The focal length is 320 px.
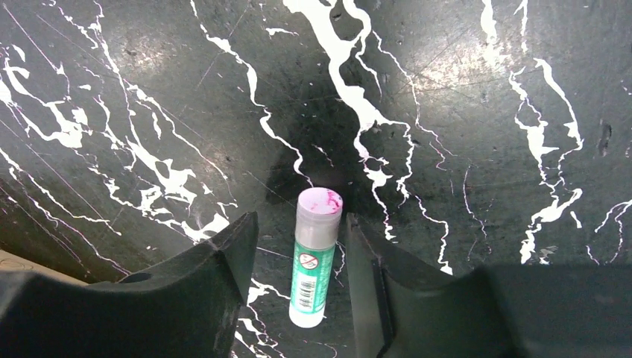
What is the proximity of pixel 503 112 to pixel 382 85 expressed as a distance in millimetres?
49

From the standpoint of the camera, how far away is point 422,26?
0.112m

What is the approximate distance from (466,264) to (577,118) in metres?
0.084

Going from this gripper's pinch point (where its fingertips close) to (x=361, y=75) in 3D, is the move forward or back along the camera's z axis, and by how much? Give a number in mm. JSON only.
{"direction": "back", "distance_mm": 26}

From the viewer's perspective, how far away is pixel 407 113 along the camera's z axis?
12.9 cm

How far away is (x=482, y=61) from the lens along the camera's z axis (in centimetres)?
11.6

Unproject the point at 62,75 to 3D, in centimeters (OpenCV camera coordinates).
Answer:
(-10.7, -4.5, 13.5)

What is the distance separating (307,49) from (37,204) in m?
0.172

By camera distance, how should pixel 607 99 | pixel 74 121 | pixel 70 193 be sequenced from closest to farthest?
1. pixel 607 99
2. pixel 74 121
3. pixel 70 193

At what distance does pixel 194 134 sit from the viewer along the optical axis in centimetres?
14.4

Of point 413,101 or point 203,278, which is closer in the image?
point 203,278

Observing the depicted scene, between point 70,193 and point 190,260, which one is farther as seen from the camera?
point 70,193

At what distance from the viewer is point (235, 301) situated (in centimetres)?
9.8

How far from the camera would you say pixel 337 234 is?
0.505 feet

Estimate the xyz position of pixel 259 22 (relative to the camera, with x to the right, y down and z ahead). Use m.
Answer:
(-0.021, -0.058, 0.117)

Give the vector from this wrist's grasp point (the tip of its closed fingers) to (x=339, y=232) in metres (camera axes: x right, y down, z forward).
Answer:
(0.019, 0.008, 0.015)

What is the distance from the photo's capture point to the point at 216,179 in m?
0.155

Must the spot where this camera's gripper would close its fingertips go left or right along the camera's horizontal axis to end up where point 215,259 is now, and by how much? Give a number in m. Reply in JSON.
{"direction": "left", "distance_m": 0.021}

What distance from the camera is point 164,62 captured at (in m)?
0.128

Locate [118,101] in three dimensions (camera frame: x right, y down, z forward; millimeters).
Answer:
(-86, -35, 139)

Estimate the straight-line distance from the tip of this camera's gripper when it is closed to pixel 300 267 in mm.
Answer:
25

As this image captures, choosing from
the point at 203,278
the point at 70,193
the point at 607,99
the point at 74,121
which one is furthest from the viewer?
the point at 70,193

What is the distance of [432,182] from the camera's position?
14.5 centimetres

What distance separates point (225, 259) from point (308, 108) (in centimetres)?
6.9

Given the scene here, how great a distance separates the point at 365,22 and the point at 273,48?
3.5 cm

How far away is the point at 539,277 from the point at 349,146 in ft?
0.359

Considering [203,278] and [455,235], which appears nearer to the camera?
[203,278]
